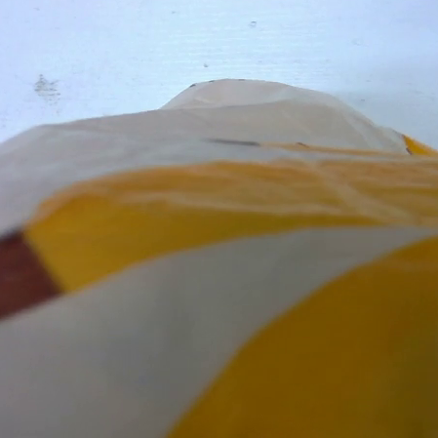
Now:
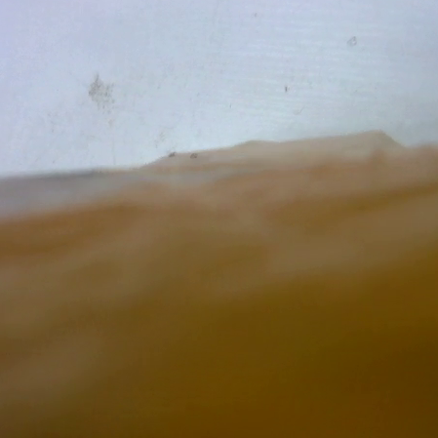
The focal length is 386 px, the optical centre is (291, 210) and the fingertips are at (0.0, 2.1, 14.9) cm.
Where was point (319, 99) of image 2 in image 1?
[233, 70]
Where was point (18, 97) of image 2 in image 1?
out of view
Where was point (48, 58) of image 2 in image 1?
out of view
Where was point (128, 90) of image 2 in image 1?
[71, 83]
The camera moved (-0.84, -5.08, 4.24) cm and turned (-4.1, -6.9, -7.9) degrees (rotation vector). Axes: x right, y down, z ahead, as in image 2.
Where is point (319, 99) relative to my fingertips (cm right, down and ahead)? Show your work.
Same point in image 1: (233, 70)
Lens distortion: small
With the camera's turn undone = (233, 70) rotated by (4.1, 6.9, 7.9) degrees = (301, 36)
Shift in y = 36 - 99 = -63 px
Pixels from centre = 36 - 210 = -174 px
Depth = (focal length * move down - pixels from centre * move ahead) / shift = (386 * (-5.08) - (-174) * 4.24) / (-63) = (-1960.88 - (-737.76)) / (-63) = -1223.12 / (-63) = 19.4 cm
Right of the camera = (x - centre x) * depth / focal length = (319 - 291) * 19.4 / 386 = 1.4 cm
Down from the camera = (y - centre y) * depth / focal length = (99 - 210) * 19.4 / 386 = -5.6 cm
Offset = (right, down, depth) - fingertips = (1.4, -5.6, 19.4) - (0.0, 2.1, 14.9) = (1.4, -7.7, 4.5) cm
Would the fingertips close on that exact spot? no
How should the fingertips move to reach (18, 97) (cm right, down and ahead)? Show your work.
Same point in image 1: out of view, so can't triangulate
Depth by eye: about 22.9 cm
Right of the camera: about -16.5 cm
Down from the camera: about -6.8 cm
Offset = (right, down, depth) - fingertips = (-16.5, -6.8, 22.9) - (0.0, 2.1, 14.9) = (-16.5, -8.9, 8.0) cm
Would the fingertips close on that exact spot? no
